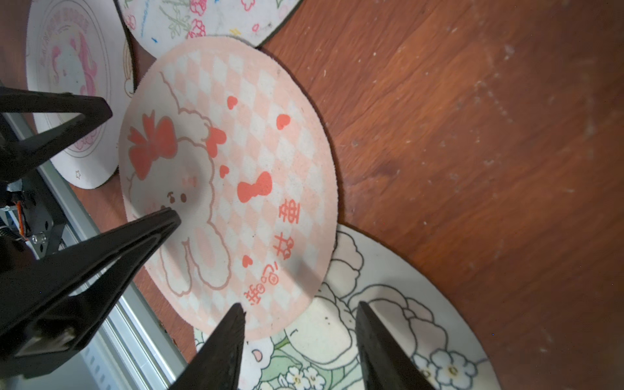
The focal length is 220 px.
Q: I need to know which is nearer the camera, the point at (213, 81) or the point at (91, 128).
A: point at (213, 81)
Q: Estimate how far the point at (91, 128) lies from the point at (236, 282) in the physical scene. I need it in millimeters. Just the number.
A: 145
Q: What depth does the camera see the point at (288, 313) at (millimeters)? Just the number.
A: 125
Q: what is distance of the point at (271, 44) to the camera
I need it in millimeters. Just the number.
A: 107
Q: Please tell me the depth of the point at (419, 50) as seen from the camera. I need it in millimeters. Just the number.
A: 84
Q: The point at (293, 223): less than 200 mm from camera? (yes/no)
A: yes
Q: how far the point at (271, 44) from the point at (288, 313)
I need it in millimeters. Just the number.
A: 133
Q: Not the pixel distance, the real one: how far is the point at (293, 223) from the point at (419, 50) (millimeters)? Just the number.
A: 89
